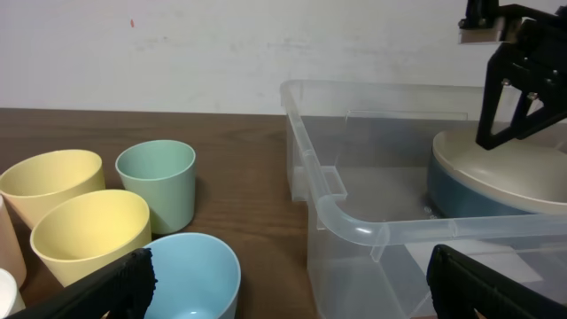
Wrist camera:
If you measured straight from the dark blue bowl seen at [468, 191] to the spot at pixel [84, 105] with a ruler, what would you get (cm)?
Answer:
66.6
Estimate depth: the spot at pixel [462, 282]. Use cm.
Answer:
8.0
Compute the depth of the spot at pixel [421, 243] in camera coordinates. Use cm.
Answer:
16.0
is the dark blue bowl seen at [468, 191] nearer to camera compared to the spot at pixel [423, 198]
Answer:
yes
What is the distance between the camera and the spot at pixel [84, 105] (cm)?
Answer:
56.6
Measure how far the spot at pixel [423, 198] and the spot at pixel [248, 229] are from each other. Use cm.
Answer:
24.4
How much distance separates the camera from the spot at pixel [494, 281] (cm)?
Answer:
6.7
